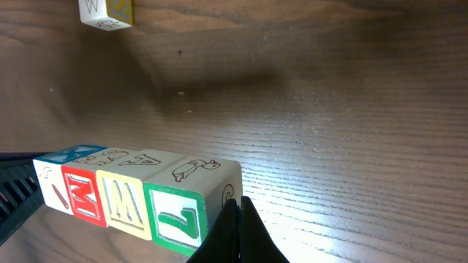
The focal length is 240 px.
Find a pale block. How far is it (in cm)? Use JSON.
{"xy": [122, 177], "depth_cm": 10.4}
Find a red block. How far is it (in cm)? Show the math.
Position in the image: (78, 177)
Edges: (77, 169), (90, 222)
Size in pixels = sqrt((90 - 77)^2 + (222 - 169)^2) = 55 px
True size: about 2.9 cm
Distance = focal length * true size / size in pixels = 240 * 2.9 / 55 = 12.7 cm
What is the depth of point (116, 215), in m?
0.111
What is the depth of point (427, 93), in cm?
14.9
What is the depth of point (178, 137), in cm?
21.7
